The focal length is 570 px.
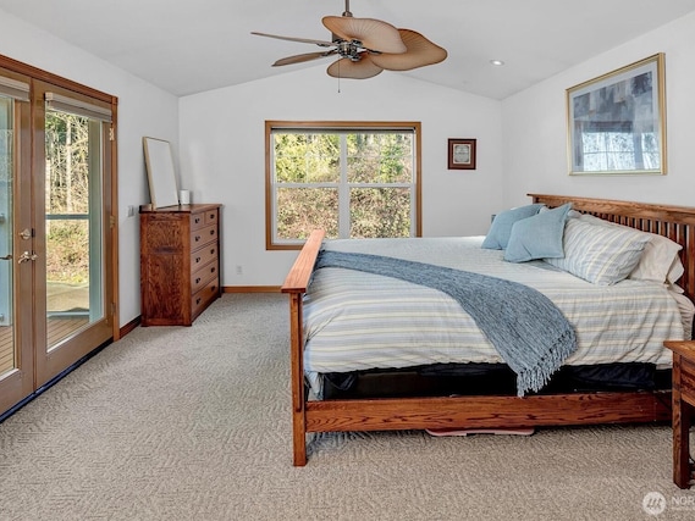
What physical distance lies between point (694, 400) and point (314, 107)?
5202 mm

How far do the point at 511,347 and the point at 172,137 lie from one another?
4.83 meters

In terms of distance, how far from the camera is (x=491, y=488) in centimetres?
226

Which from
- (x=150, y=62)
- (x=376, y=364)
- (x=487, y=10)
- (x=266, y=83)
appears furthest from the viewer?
(x=266, y=83)

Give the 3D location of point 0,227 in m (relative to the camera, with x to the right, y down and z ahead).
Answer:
(-1.84, -0.17, 3.08)

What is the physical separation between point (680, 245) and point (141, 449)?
9.62 ft

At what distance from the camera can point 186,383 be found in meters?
3.59

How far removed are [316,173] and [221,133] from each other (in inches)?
45.5

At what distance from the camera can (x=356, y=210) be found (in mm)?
6726

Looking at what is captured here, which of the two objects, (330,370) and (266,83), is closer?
(330,370)

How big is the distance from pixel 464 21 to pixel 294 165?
2925 mm

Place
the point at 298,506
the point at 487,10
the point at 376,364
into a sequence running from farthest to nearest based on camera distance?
the point at 487,10, the point at 376,364, the point at 298,506

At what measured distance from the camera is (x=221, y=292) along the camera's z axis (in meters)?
6.61

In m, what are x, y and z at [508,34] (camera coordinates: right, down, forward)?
(1.22, -1.71, 4.29)

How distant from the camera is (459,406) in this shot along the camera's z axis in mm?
2611

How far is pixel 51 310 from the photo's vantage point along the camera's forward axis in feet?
12.1

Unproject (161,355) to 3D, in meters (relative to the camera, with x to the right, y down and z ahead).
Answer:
(-1.36, 0.70, 4.22)

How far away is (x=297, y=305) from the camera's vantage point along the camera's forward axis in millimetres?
2406

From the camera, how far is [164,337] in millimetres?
4733

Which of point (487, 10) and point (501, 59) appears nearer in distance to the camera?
point (487, 10)

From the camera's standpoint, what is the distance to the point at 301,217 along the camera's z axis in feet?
22.1

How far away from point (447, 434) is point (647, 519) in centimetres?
93

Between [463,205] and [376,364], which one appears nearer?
[376,364]
